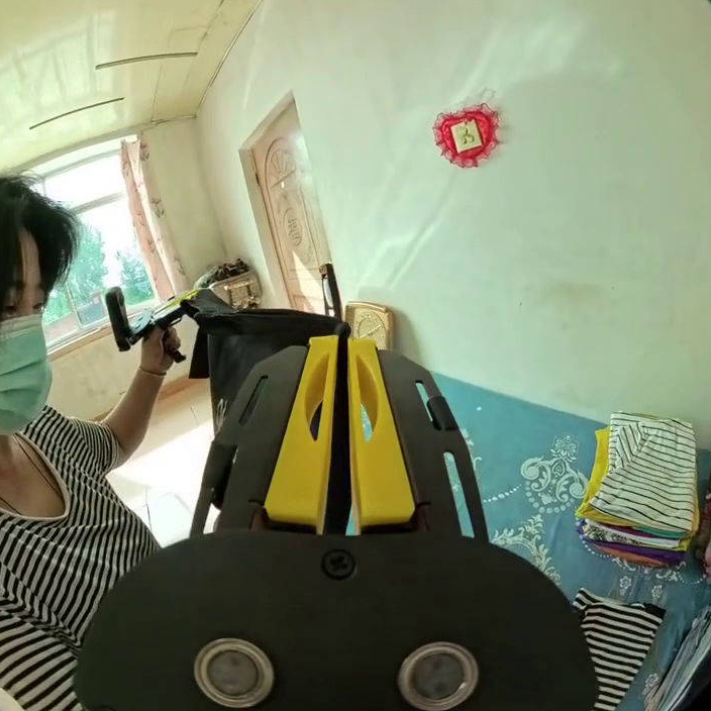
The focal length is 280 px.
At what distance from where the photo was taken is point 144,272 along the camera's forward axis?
9.247 ft

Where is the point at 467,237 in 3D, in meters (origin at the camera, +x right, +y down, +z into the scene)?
(0.451, -0.464, 1.032)

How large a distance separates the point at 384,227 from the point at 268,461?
143.2 cm

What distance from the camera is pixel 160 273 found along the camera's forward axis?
2770mm

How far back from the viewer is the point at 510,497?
73.8 centimetres

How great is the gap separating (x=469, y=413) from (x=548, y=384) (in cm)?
35.3

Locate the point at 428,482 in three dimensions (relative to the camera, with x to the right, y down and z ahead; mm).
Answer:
(19, 32, 67)

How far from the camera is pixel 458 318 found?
1.232m

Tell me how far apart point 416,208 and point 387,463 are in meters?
1.290

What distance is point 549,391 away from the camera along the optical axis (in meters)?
1.004

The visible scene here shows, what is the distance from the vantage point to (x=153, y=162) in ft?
7.901

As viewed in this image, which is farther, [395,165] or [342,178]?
[342,178]

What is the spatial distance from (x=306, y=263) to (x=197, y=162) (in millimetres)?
2422

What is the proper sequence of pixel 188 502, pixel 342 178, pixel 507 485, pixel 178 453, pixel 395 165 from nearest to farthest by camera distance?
pixel 507 485
pixel 395 165
pixel 342 178
pixel 188 502
pixel 178 453

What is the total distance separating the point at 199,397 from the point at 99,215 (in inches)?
104.78

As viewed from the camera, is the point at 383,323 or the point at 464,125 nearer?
the point at 464,125

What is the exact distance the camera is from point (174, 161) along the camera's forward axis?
8.410 feet

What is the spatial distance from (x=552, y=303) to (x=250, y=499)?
112.1 centimetres

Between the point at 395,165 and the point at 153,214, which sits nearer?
the point at 395,165

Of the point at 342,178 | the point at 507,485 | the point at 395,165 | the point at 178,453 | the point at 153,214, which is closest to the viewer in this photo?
the point at 507,485

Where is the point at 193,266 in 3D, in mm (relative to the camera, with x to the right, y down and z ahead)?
(-1998, -1104, 3052)

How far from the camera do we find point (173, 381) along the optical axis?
319.5 cm

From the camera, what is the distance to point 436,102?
0.813 meters
